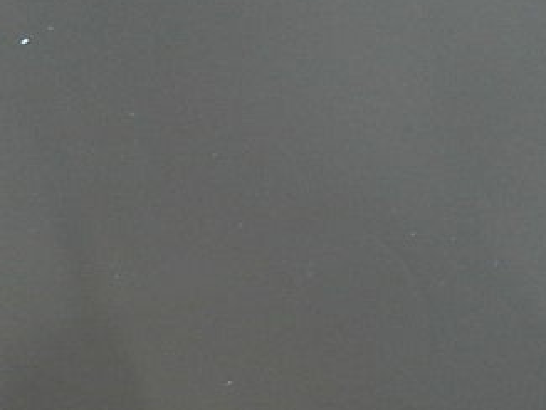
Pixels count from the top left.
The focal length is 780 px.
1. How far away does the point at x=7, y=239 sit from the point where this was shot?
Looks like 11 inches.
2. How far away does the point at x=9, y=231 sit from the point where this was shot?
Looks like 11 inches.
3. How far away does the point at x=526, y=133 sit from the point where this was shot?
Looks like 11 inches.
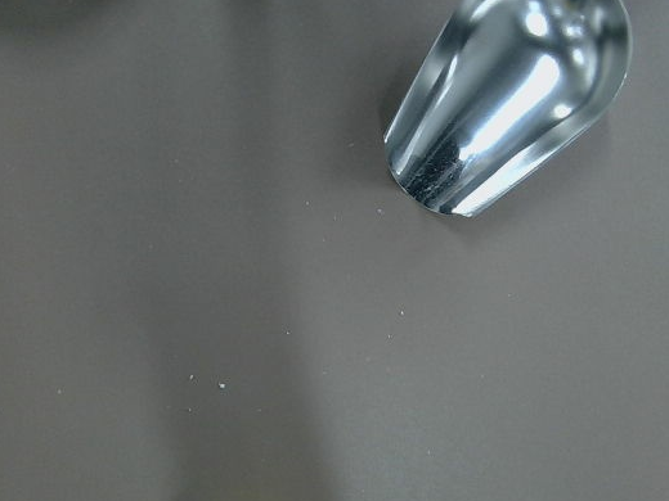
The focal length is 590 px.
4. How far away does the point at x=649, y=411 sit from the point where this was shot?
Looks like 14 inches.
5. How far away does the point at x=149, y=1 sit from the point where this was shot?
Looks like 15 inches.
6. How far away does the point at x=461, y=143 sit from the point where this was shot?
Looks like 13 inches.
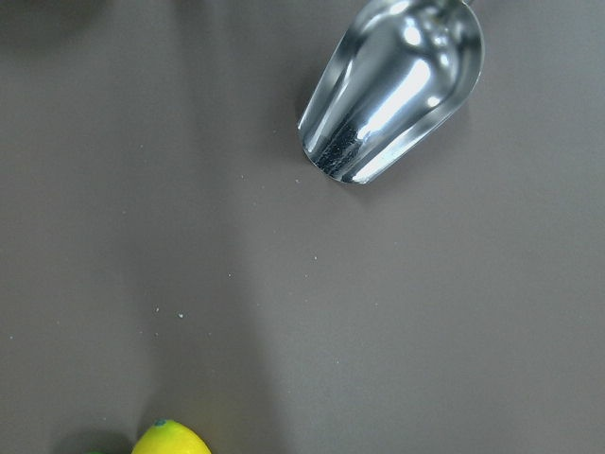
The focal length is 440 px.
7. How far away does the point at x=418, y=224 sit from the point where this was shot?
Looks like 14 inches.
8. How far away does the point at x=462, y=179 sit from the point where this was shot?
Looks like 14 inches.
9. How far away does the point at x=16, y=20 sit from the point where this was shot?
Looks like 14 inches.
